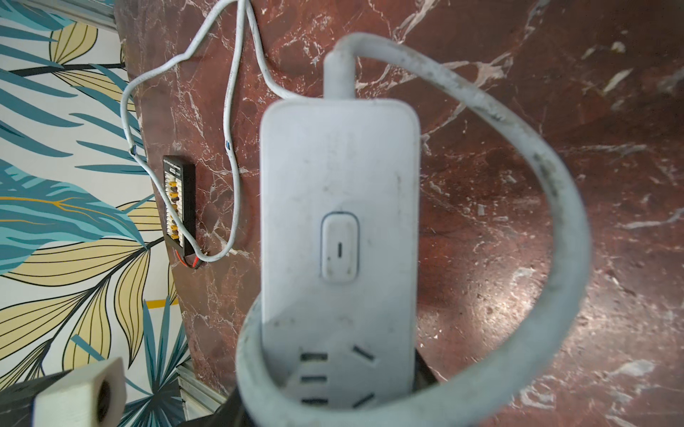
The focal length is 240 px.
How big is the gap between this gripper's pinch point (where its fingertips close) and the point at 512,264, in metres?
0.126

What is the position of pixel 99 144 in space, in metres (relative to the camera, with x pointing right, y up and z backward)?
(-0.482, 0.125, -0.487)

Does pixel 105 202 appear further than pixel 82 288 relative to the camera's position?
Yes

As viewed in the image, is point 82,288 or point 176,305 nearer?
point 82,288

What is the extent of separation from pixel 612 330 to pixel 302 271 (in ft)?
0.589

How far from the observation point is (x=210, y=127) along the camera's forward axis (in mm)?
326

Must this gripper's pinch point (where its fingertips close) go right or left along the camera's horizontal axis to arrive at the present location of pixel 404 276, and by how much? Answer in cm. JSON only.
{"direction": "right", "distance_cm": 1.7}

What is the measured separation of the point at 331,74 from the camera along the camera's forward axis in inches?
2.69

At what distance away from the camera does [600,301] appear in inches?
5.15

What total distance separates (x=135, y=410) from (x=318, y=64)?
694 mm

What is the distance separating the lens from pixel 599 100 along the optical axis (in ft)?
0.395

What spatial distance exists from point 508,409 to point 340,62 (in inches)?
8.91

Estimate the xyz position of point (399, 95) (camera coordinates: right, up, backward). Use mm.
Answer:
(47, 79, -176)

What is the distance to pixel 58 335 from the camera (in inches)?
16.37

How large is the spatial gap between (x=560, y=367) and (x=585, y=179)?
0.106 metres

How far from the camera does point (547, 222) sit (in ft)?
0.455

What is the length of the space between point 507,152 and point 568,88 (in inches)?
1.51

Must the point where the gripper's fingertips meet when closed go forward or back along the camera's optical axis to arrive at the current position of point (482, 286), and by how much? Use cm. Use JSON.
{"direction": "forward", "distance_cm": 6.8}

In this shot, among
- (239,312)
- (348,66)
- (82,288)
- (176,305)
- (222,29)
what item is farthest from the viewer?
(176,305)

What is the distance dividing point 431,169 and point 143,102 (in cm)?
52.4

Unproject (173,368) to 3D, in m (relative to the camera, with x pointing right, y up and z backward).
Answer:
(-0.370, -0.337, -0.545)

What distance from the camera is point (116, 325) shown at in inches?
18.75

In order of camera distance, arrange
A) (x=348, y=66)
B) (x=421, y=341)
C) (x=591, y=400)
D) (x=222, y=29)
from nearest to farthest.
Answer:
(x=348, y=66) → (x=591, y=400) → (x=421, y=341) → (x=222, y=29)

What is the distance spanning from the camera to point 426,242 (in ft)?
0.593

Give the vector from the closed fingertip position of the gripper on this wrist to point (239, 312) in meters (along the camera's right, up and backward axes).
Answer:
(-0.142, -0.090, -0.256)

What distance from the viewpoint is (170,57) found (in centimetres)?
36.0
